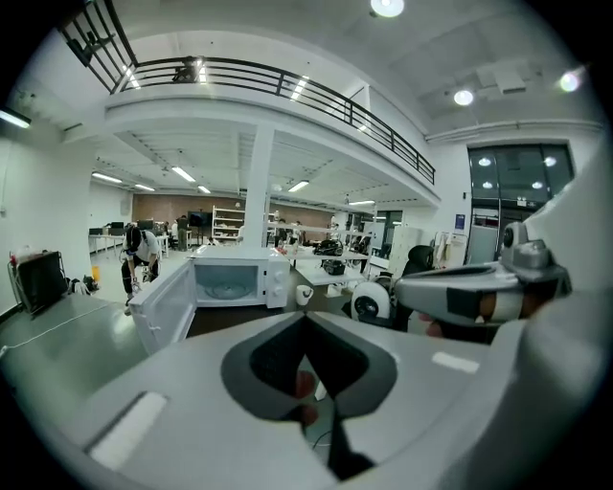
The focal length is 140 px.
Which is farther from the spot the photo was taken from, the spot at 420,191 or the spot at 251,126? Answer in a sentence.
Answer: That would be the spot at 420,191.
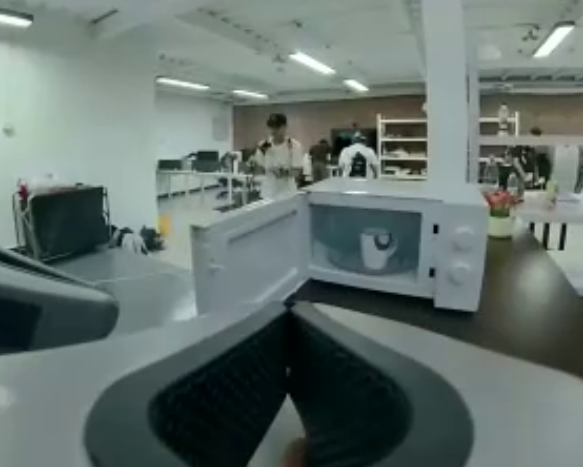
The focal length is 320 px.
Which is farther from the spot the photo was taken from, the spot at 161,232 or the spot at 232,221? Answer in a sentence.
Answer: That would be the spot at 161,232.
